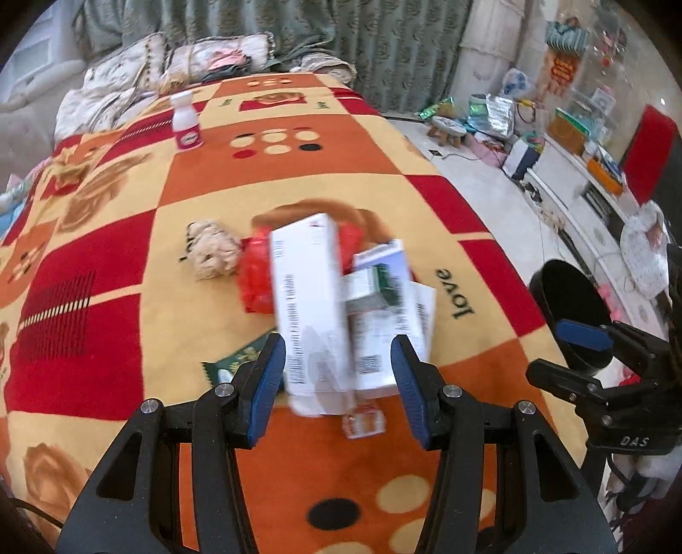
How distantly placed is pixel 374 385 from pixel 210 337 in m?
0.135

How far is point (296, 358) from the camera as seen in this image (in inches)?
5.90

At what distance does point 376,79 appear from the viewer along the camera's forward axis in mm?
1635

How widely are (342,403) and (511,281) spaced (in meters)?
0.246

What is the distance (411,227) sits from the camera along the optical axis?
0.288 metres

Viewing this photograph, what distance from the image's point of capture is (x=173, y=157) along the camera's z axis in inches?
13.48

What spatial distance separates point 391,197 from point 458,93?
7.259ft

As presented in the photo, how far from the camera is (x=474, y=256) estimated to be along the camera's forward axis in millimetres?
274

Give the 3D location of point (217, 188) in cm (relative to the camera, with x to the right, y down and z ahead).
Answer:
(-15.4, -11.5, 29.8)

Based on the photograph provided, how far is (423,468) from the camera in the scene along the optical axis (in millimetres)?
148

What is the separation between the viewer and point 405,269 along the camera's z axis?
0.630 feet

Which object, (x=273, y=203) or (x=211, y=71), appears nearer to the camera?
(x=273, y=203)

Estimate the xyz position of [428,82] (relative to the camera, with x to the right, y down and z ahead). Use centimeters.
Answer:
(79.1, -172.0, 172.8)

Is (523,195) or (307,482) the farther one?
(523,195)

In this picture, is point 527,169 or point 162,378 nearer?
point 162,378

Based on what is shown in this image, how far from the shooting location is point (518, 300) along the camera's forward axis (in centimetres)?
24.5

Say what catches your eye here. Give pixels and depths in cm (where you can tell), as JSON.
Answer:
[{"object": "small clear wrapper", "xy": [362, 422]}, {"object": "pink-labelled bottle", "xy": [186, 124], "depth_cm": 32.9}, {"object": "green wrapper", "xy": [239, 362]}, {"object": "long white box", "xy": [309, 307], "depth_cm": 15.2}, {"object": "crumpled tissue", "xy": [213, 254], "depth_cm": 20.3}, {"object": "red plastic bag", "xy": [256, 277], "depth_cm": 18.5}]

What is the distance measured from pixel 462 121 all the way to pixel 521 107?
1.715 feet
